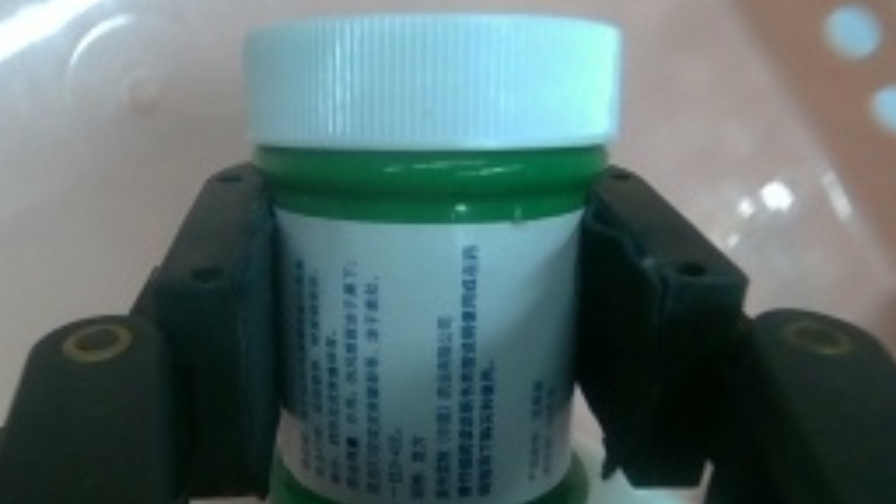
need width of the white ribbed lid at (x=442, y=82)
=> To fit around the white ribbed lid at (x=442, y=82), the fingers should spread 1.4 cm.
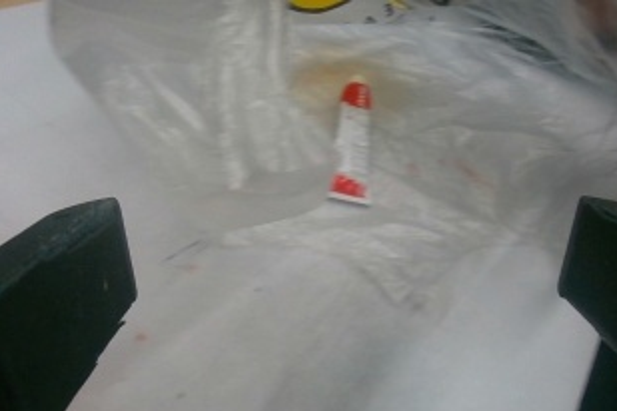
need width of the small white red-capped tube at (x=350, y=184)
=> To fit around the small white red-capped tube at (x=350, y=184), the fingers should spread 2.3 cm.
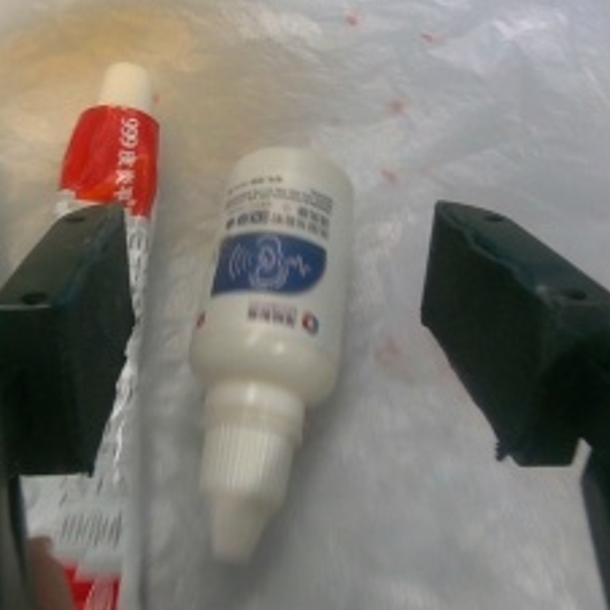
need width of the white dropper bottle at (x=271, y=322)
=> To fit around the white dropper bottle at (x=271, y=322), the fingers should spread 2.9 cm.
